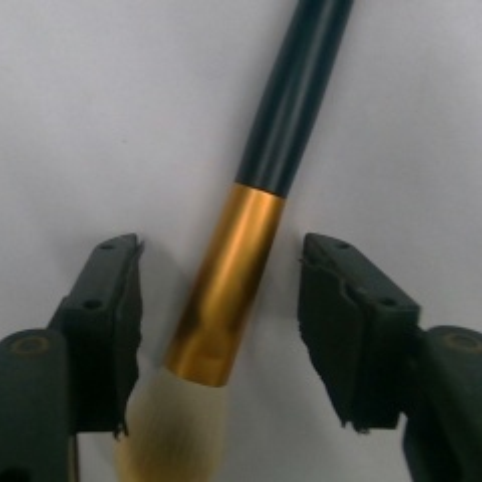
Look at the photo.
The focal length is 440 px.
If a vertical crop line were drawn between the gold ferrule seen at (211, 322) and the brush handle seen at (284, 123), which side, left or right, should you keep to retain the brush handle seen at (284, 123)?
Right.

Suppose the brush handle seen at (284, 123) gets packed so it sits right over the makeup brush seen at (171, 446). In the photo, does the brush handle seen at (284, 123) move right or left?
Left.

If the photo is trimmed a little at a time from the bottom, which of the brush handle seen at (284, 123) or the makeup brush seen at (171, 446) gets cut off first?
The makeup brush.

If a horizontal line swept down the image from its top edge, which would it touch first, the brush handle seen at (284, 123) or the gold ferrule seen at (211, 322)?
The brush handle.

